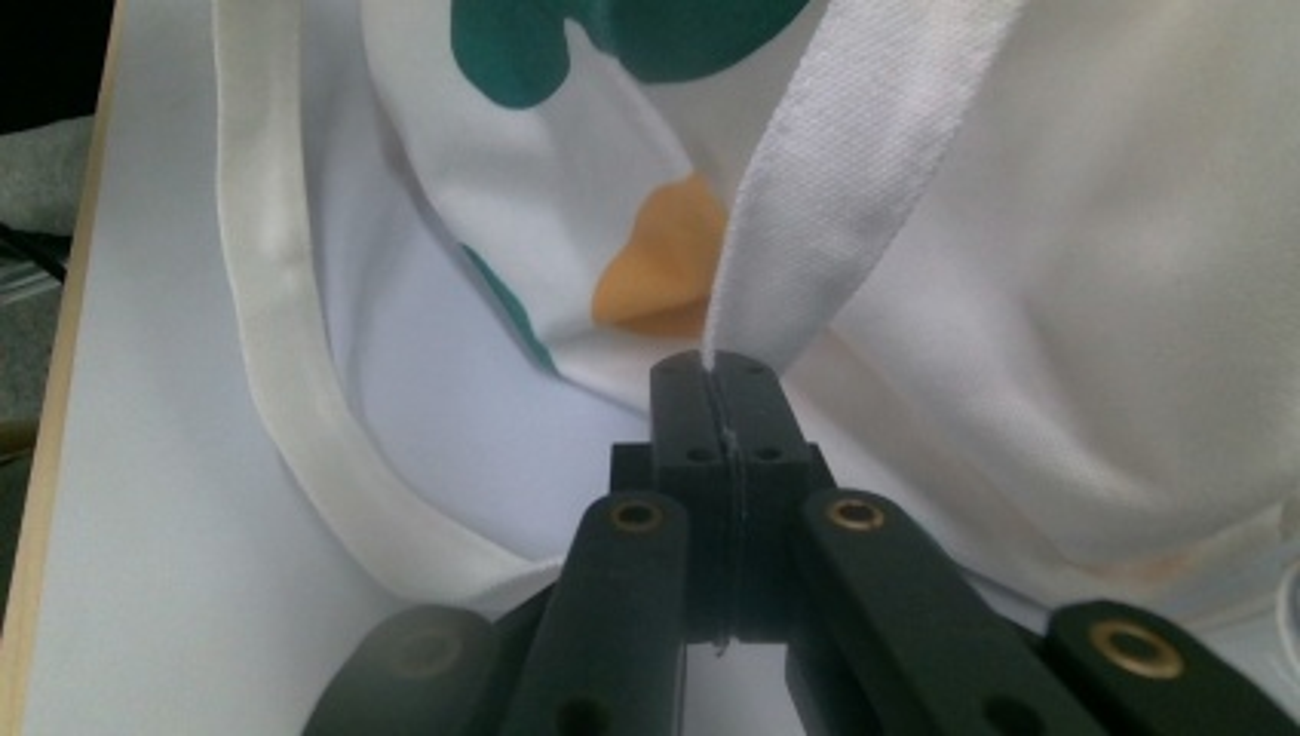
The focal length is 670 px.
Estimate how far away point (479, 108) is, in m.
0.18
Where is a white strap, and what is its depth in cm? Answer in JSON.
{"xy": [899, 53], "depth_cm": 8.6}
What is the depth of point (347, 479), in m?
0.17
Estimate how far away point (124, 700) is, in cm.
15.1
